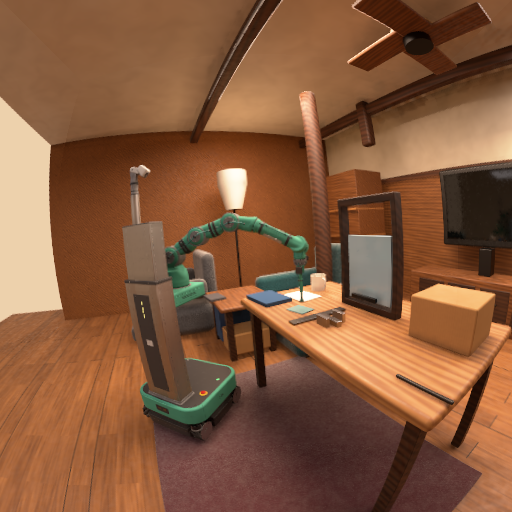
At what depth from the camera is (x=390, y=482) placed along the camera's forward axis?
1.851 feet

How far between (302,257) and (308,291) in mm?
545

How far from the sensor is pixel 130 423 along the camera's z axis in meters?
1.34

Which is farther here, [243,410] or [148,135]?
[148,135]

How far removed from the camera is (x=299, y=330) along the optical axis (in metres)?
1.13

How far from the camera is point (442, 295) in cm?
80.7

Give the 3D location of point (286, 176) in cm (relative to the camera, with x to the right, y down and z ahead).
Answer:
(58.2, -151.6, 473.4)

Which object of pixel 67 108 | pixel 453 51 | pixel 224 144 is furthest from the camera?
pixel 224 144

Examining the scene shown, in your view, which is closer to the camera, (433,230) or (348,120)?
(433,230)

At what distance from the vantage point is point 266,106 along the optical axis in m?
3.34

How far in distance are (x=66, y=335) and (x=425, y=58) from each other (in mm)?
5279

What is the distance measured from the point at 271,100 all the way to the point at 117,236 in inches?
122.62

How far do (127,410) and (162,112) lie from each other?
3.58 meters

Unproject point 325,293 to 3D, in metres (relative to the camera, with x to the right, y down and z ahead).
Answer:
(0.471, 0.254, 1.690)

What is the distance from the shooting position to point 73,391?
1598 millimetres

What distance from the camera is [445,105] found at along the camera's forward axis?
7.847 ft

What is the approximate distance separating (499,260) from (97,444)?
13.835 feet

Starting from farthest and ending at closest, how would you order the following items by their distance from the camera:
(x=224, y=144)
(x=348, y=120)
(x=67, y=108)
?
(x=224, y=144)
(x=348, y=120)
(x=67, y=108)

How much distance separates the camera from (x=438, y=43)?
1.23m

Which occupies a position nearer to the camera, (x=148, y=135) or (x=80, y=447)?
(x=80, y=447)

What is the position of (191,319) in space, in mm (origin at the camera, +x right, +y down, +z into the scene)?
(-737, 725, 2820)

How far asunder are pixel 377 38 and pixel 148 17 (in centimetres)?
205.0

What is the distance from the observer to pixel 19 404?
4.028ft
